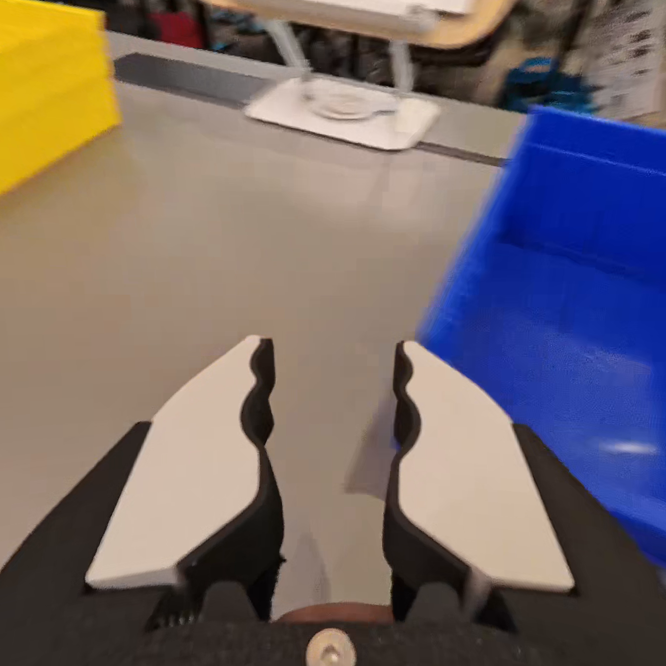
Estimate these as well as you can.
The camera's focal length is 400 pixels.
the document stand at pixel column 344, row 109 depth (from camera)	56.8 cm.
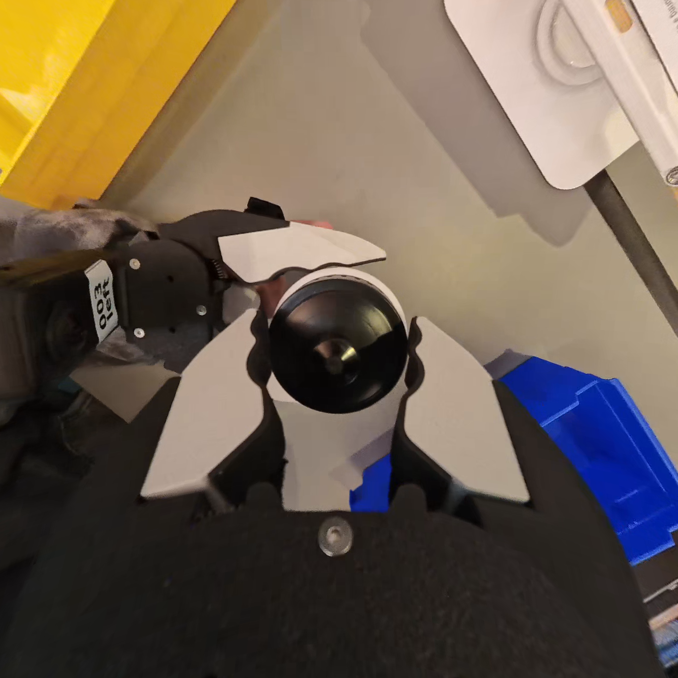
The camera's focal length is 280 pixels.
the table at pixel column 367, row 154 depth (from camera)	28.6 cm.
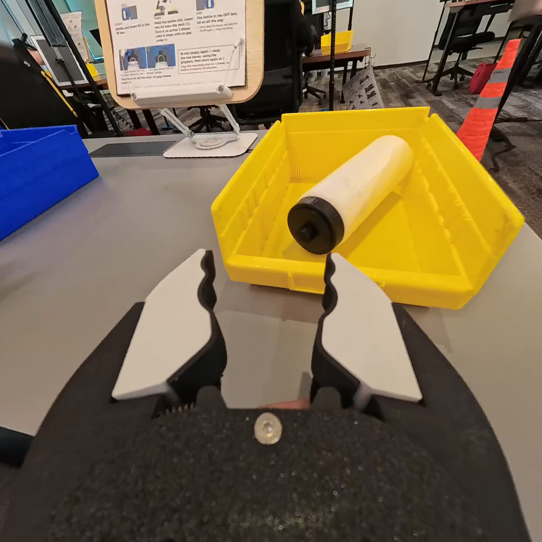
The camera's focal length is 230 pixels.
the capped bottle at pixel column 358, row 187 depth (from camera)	25.0 cm.
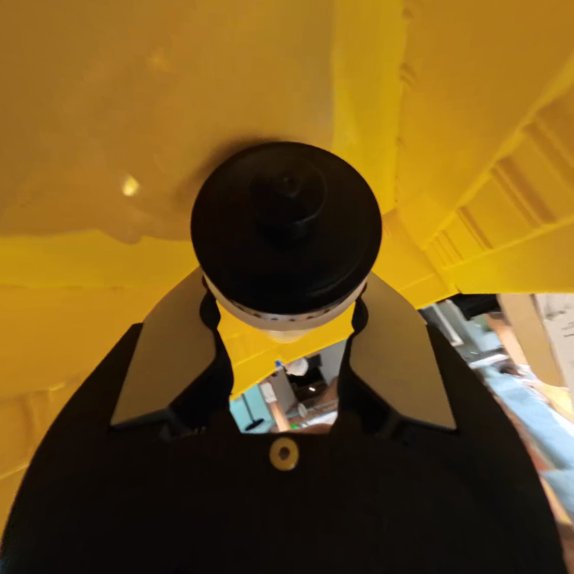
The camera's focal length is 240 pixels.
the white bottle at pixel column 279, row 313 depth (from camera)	7.8 cm.
